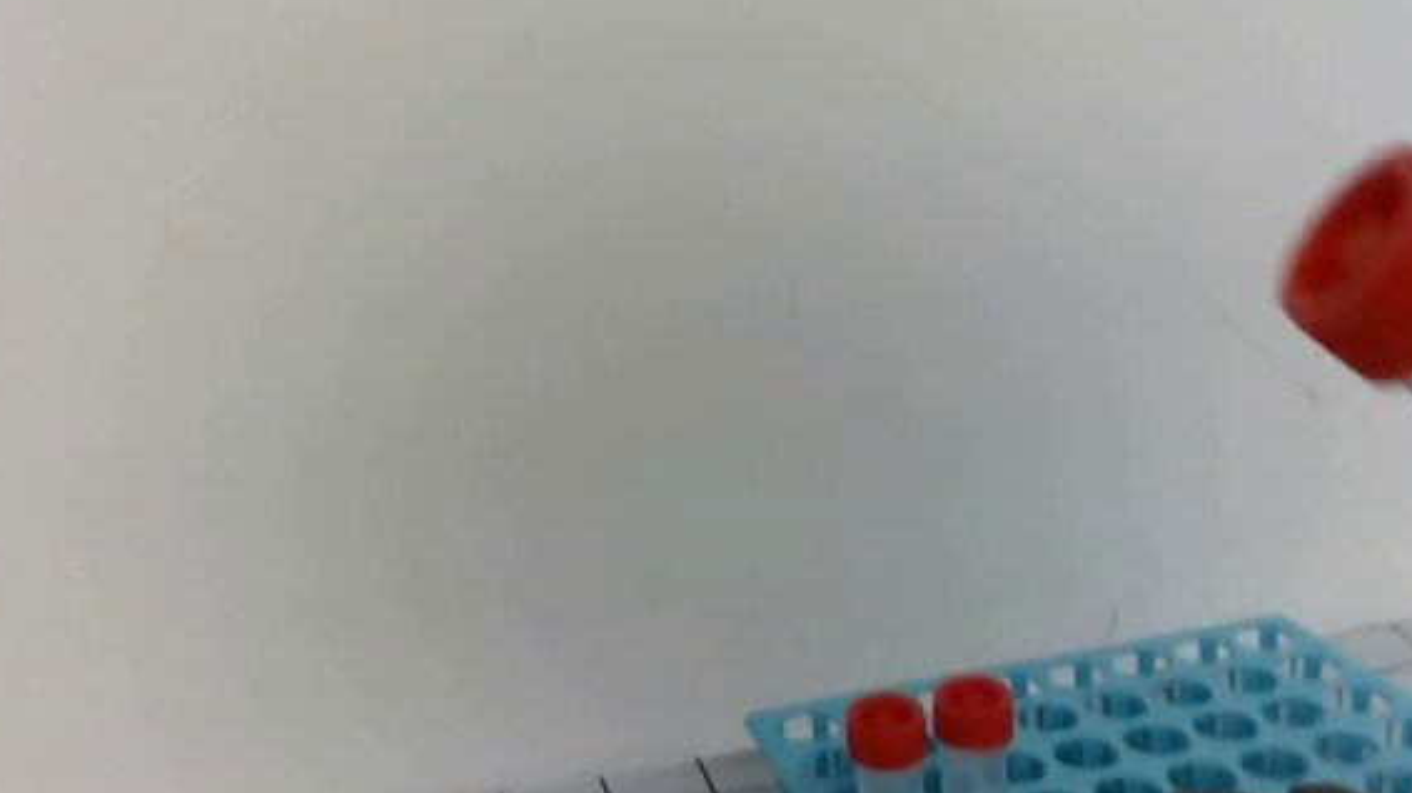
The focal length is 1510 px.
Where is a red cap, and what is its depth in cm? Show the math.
Pixel: (974, 709)
Endpoints: (934, 713), (1014, 713)
Size in pixels = 1014 - 934 = 80 px
Physical size ≈ 2.9 cm
Depth = focal length * physical size / size in pixels = 1510 * 2.9 / 80 = 54.7 cm
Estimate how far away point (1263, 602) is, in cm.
82.3
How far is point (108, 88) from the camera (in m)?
0.600
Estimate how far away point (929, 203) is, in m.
0.696
